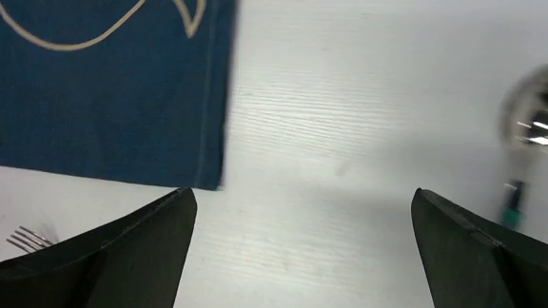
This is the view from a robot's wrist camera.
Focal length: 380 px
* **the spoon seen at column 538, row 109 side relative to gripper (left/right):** Right.
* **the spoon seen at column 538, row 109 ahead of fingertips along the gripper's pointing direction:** 0.09 m.
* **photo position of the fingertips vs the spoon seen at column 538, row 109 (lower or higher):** Lower.
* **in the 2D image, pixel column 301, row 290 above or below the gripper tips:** Below.
